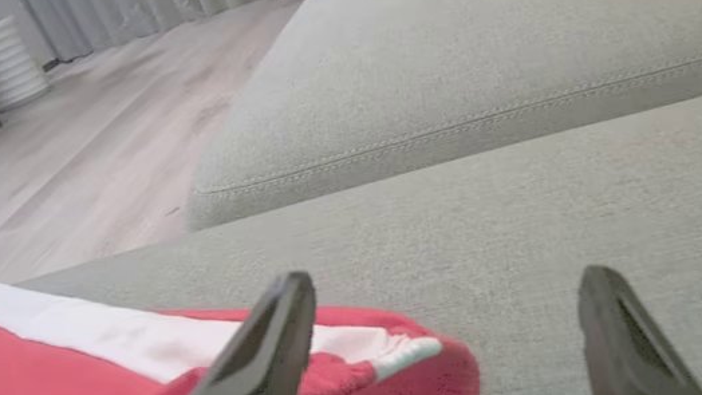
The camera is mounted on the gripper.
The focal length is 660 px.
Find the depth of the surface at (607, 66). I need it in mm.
In camera coordinates, the surface at (607, 66) has a depth of 496 mm.
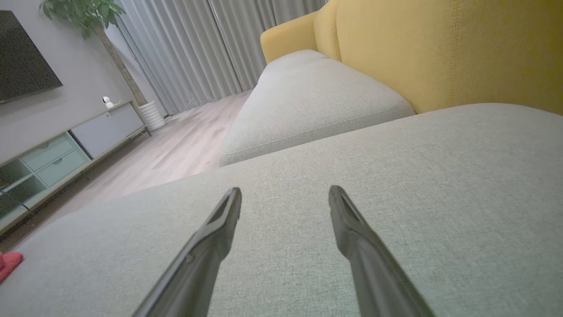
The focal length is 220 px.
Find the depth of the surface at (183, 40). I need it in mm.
In camera coordinates, the surface at (183, 40) has a depth of 3189 mm.
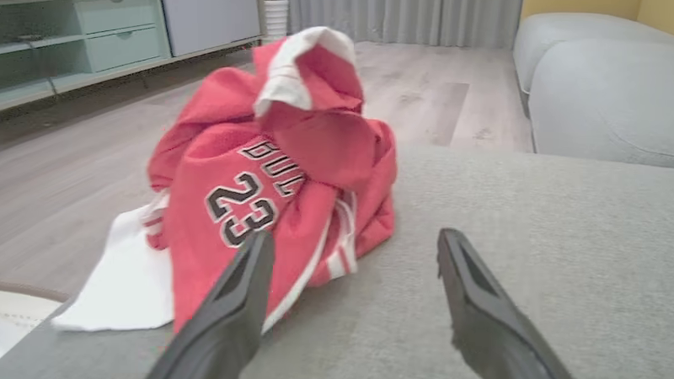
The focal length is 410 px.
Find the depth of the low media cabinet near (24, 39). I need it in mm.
In camera coordinates, the low media cabinet near (24, 39) has a depth of 1545 mm.
